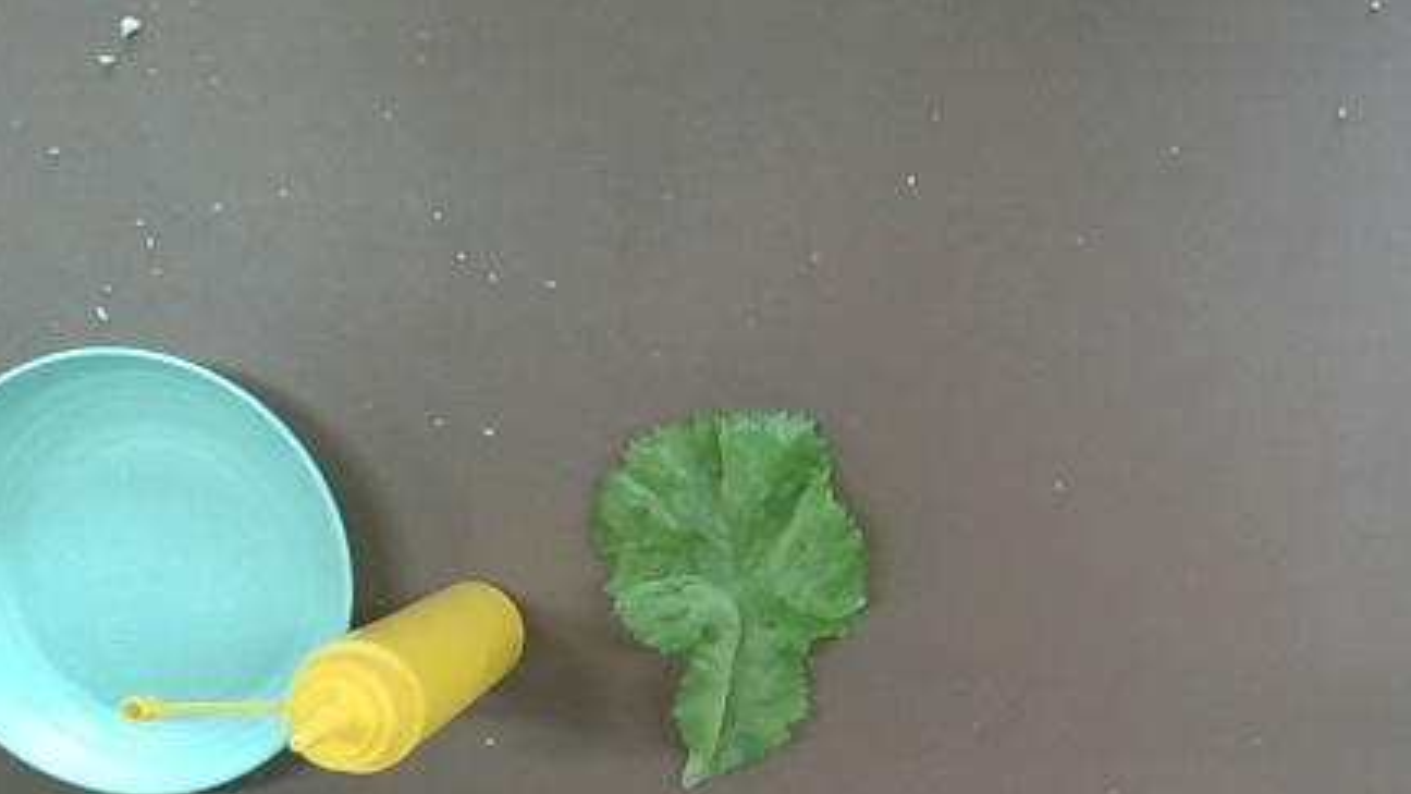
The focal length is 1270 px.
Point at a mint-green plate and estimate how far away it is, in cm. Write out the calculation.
Location: (125, 530)
Edge pixels: (20, 755), (221, 381)
Apparent size = √((221 − 20)² + (755 − 381)²) = 425 px
True size ≈ 19.4 cm
Depth = focal length × true size ÷ apparent size = 1270 × 19.4 ÷ 425 = 58.0 cm
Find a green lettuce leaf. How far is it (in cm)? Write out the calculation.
Location: (726, 540)
Edge pixels: (681, 423), (796, 722)
Apparent size = √((796 − 681)² + (722 − 423)²) = 320 px
True size ≈ 14.3 cm
Depth = focal length × true size ÷ apparent size = 1270 × 14.3 ÷ 320 = 56.8 cm
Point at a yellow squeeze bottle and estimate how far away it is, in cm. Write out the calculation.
Location: (380, 687)
Edge pixels: (374, 623), (433, 732)
Apparent size = √((433 − 374)² + (732 − 623)²) = 124 px
True size ≈ 4.5 cm
Depth = focal length × true size ÷ apparent size = 1270 × 4.5 ÷ 124 = 46.1 cm
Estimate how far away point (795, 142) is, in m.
0.542
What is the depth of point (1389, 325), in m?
0.550
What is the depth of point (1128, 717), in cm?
57.7
